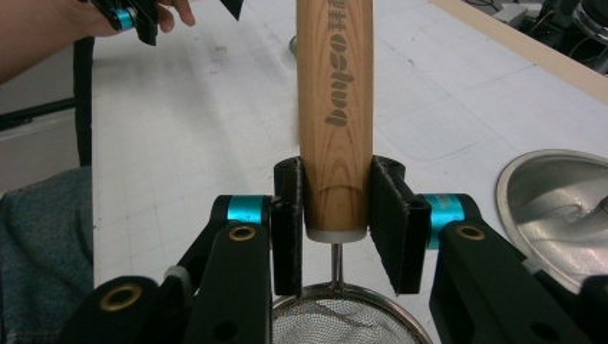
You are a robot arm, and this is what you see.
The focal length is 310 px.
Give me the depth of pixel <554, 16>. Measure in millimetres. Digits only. 1349
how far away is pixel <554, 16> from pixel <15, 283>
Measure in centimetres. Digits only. 189.3
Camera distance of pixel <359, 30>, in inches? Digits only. 3.6
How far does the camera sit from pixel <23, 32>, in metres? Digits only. 0.329
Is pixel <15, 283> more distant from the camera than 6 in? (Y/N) Y.
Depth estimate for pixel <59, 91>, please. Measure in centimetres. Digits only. 148.9
